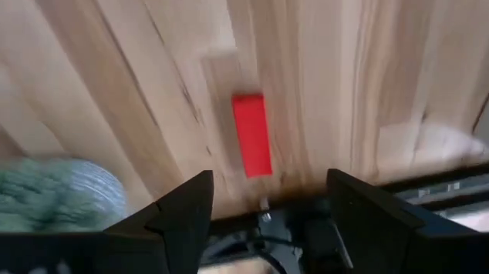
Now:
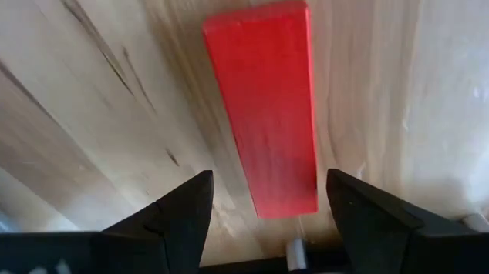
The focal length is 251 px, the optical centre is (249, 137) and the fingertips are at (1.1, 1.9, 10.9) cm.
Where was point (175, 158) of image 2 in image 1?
[210, 151]
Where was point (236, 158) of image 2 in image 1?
[237, 151]
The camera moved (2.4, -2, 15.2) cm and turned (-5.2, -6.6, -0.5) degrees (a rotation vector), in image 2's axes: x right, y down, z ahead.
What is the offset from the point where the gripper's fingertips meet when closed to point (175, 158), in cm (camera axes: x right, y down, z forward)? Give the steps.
Match in image 1: (210, 151)
Lens distortion: small
Without the rotation = (210, 151) rotated by (5.2, 6.6, 0.5) degrees = (239, 128)
Disparity in x = 239 - 175 = 64 px
Pixels from centre = 239 - 249 = -10 px
Depth = (focal length * move right - pixels from centre * move ahead) / disparity = (251 * 2.4 - (-10) * 15.2) / 64 = (602.4 - (-152)) / 64 = 754.4 / 64 = 11.8 cm
Right of the camera = (x - centre x) * depth / focal length = (175 - 249) * 11.8 / 251 = -3.5 cm
Down from the camera = (y - centre y) * depth / focal length = (158 - 137) * 11.8 / 251 = 1.0 cm
From the fingertips = (right, down, depth) - fingertips = (-3.5, 1.0, 11.8) - (1.1, 1.9, 10.9) = (-4.6, -0.9, 0.9) cm
Between the fingers? maybe
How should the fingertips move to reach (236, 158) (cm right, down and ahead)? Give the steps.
Match in image 1: (237, 151)
Lens distortion: small
Without the rotation = (237, 151) rotated by (5.2, 6.6, 0.5) degrees = (266, 128)
Disparity in x = 266 - 236 = 30 px
Pixels from centre = 266 - 249 = 17 px
Depth = (focal length * move right - pixels from centre * move ahead) / disparity = (251 * 2.4 - 17 * 15.2) / 30 = (602.4 - 258.4) / 30 = 344 / 30 = 11.5 cm
Right of the camera = (x - centre x) * depth / focal length = (236 - 249) * 11.5 / 251 = -0.6 cm
Down from the camera = (y - centre y) * depth / focal length = (158 - 137) * 11.5 / 251 = 1.0 cm
From the fingertips = (right, down, depth) - fingertips = (-0.6, 1.0, 11.5) - (1.1, 1.9, 10.9) = (-1.7, -0.9, 0.6) cm
Between the fingers? maybe
